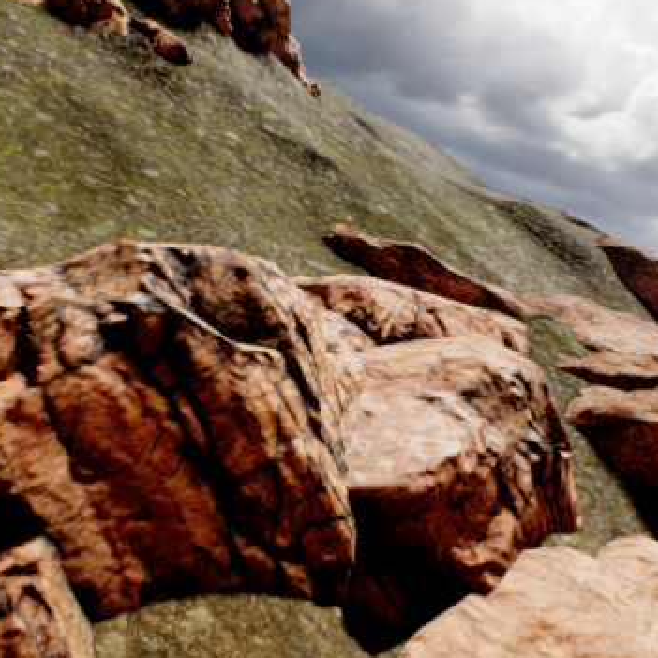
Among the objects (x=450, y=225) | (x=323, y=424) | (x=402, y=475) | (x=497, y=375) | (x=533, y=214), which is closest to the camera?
(x=402, y=475)

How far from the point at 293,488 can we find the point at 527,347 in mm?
31211

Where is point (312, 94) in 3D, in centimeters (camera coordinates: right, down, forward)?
(-178, -2831, 7301)

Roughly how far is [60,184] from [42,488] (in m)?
21.8

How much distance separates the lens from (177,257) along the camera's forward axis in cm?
2203

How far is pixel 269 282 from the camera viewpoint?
2383 centimetres

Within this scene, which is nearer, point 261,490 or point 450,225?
point 261,490

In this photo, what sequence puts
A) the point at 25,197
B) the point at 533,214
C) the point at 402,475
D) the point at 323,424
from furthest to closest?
the point at 533,214
the point at 25,197
the point at 323,424
the point at 402,475

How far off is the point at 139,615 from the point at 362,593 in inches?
295

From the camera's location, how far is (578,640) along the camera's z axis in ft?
67.8

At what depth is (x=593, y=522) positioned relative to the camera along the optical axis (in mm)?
31532

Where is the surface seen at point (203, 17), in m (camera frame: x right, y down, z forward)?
(-12.48, -31.50, 61.99)

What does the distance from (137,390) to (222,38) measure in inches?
2178

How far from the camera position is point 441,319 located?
38829mm

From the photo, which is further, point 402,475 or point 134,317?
point 402,475

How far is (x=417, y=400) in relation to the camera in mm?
26887

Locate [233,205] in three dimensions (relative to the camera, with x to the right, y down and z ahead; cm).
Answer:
(-631, -837, 4114)

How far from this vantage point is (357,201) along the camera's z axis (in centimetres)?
5403

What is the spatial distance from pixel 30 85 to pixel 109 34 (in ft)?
52.5

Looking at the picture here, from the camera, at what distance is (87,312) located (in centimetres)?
1879

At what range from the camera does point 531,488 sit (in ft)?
82.8

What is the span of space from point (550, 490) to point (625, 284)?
195 feet
